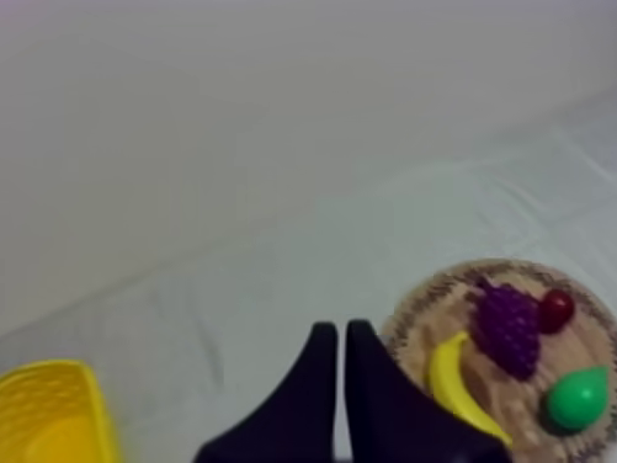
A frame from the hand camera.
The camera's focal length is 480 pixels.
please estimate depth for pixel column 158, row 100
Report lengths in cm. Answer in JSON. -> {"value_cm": 54.0}
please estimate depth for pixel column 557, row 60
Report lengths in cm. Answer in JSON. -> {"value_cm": 79.2}
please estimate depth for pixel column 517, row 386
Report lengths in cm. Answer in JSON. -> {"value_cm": 50.0}
